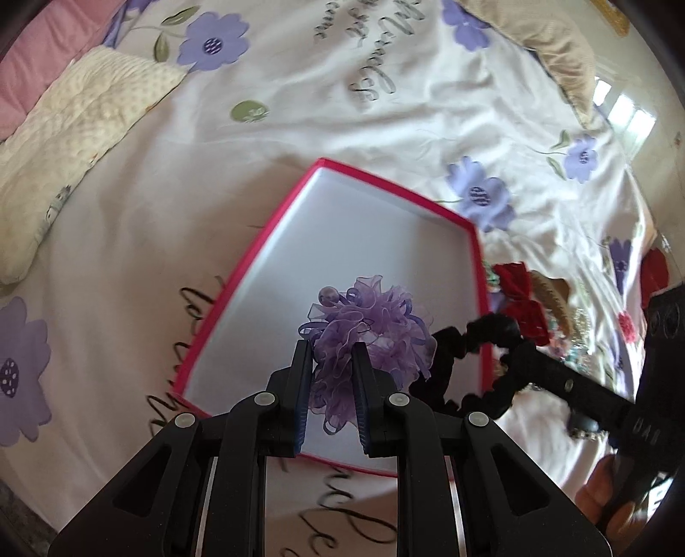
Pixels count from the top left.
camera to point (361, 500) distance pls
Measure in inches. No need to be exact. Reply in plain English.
Estimated at 5 inches.
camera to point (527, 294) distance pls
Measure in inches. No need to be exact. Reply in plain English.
Somewhere near 11 inches.
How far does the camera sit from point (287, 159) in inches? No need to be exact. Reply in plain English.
I'd estimate 12 inches.
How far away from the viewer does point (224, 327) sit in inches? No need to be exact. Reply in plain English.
Maybe 7 inches.
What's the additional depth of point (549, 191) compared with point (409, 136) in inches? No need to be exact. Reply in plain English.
by 4 inches
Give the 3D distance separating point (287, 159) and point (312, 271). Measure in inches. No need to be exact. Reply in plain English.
It's about 6 inches.
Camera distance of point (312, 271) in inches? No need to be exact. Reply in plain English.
About 9 inches from the camera.
